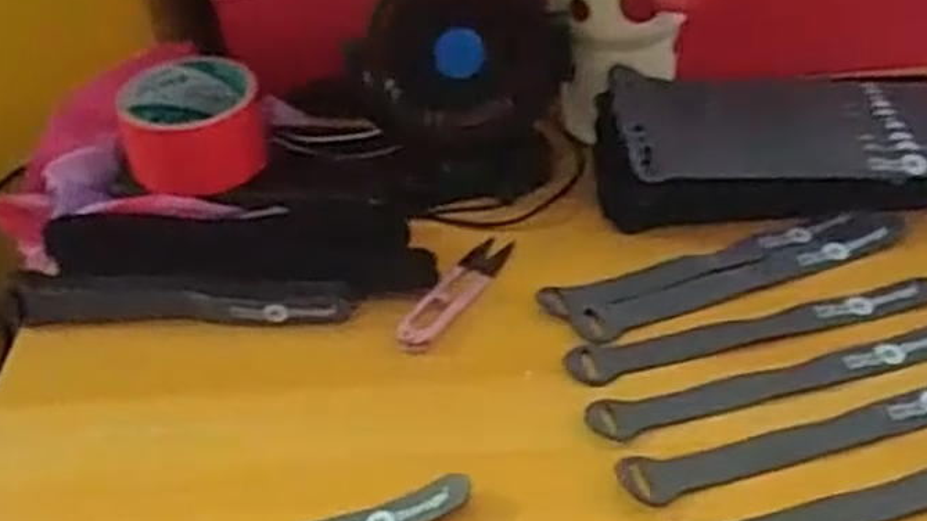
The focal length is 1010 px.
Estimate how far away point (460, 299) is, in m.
0.55
